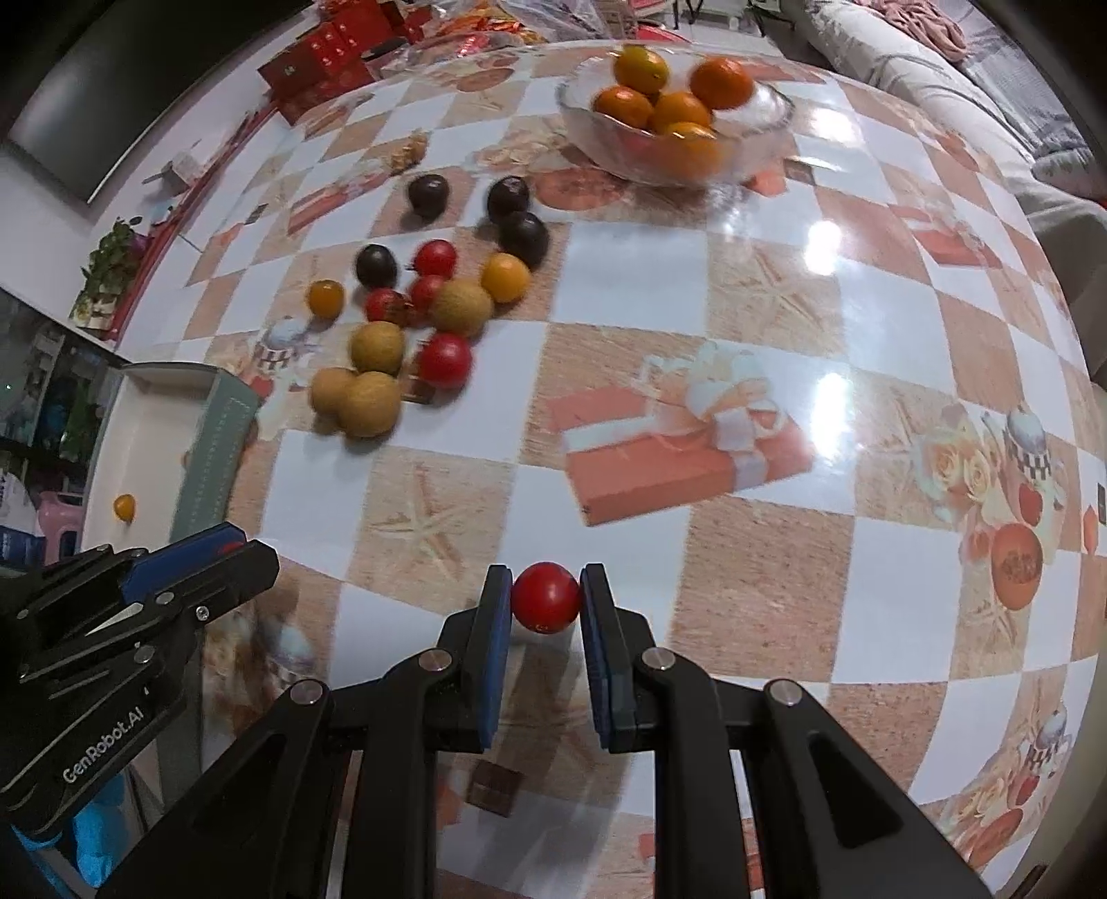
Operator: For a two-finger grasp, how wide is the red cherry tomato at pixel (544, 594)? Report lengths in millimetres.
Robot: 20 millimetres
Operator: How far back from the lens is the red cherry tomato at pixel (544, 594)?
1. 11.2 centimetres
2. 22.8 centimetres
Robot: 1
